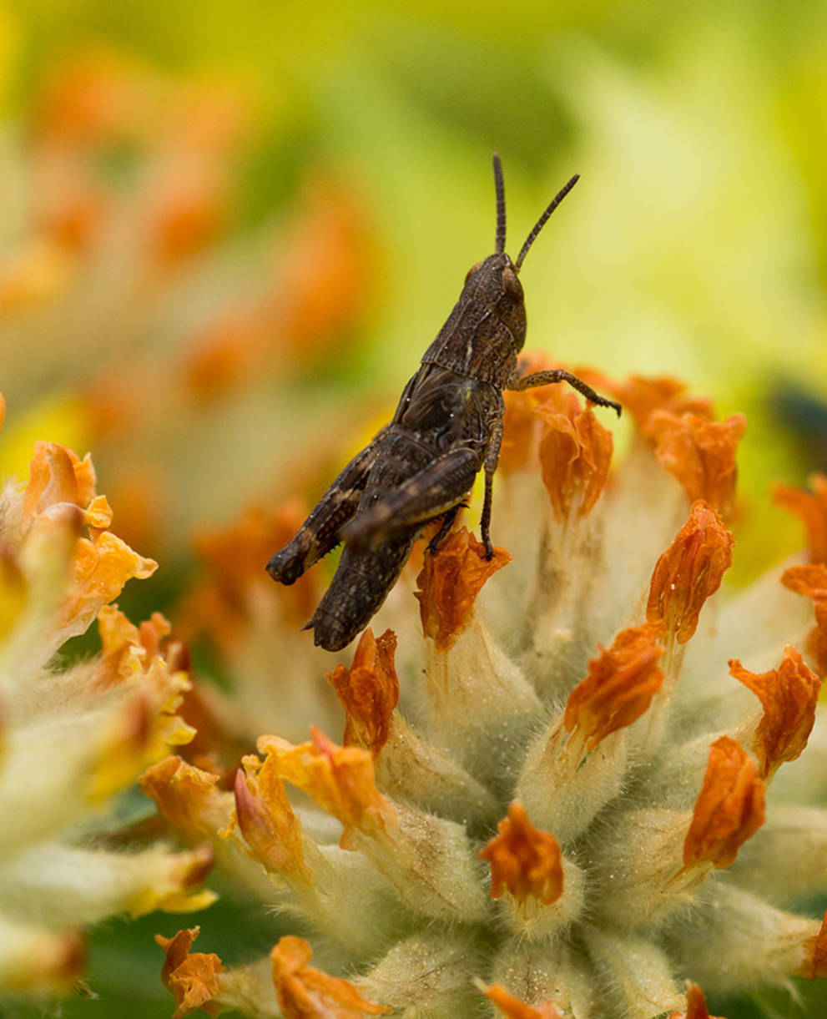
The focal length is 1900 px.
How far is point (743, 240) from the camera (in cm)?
12.2
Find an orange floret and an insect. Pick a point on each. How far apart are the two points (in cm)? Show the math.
Orange floret: at (689, 572), depth ≈ 7.3 cm
Insect: at (426, 444), depth ≈ 8.3 cm
Difference in the image plane ≈ 1.1 cm
Depth difference = 8.3 - 7.3 = 1.0 cm
Straight-line distance = √(difference in the image plane² + depth difference²) = √(1.1² + 1.0²) = 1.5 cm
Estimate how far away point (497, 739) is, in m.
0.077
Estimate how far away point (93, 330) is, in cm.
11.4
